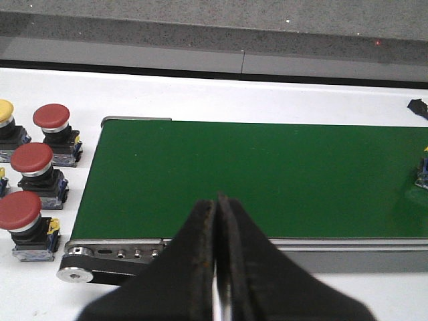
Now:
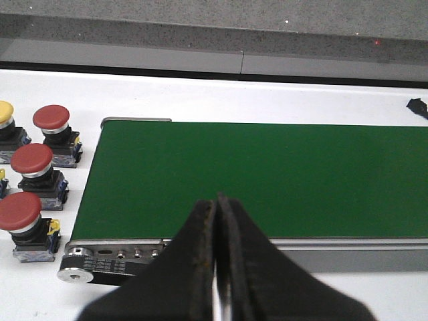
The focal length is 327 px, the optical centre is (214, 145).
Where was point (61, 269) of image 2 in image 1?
[60, 269]
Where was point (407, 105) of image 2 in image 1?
[408, 106]
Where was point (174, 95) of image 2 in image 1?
[175, 94]
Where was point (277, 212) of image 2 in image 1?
[278, 212]
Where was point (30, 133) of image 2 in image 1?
[30, 132]
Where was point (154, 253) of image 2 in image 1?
[154, 253]
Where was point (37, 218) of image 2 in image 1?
[36, 217]
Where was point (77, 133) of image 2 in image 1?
[78, 132]
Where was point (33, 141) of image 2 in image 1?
[33, 140]
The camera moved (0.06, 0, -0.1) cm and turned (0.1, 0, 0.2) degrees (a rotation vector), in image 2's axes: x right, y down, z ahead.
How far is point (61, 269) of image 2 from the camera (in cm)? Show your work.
Same point in image 1: (60, 269)
Lens distortion: small
With the camera's turn undone = (60, 269) rotated by (-0.1, 0, -0.2) degrees = (60, 270)
Parallax in x = 60 - 61 = -1 px, too small to triangulate
Depth by eye ≈ 25.5 cm
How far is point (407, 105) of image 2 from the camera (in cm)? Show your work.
Same point in image 1: (408, 106)
Lens distortion: small
With the camera's turn undone = (408, 106) rotated by (-0.1, 0, -0.2) degrees = (408, 106)
Parallax in x = 408 - 407 = 1 px, too small to triangulate
Depth by eye ≈ 54.7 cm
